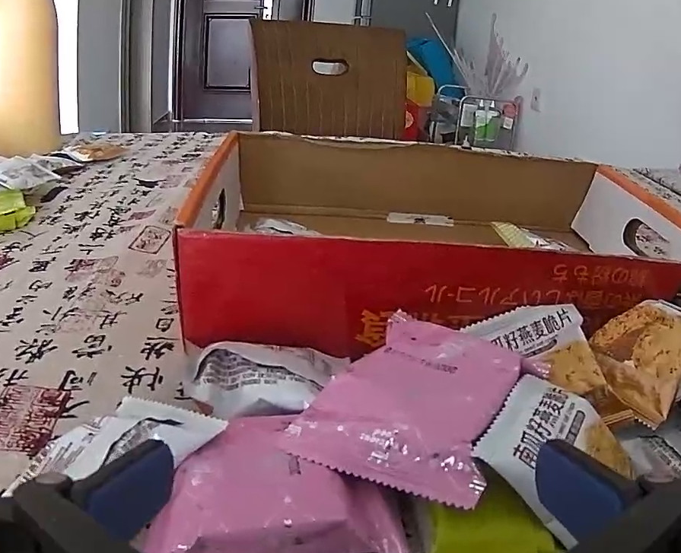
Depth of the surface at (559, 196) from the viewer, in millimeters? 485 millimeters
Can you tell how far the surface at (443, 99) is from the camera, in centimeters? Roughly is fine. 235 centimeters
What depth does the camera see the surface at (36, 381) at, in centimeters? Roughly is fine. 25 centimeters
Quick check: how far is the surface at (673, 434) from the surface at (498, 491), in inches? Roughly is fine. 4 inches
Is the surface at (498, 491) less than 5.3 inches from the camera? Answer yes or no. no
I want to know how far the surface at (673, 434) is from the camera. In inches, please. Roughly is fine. 8 inches
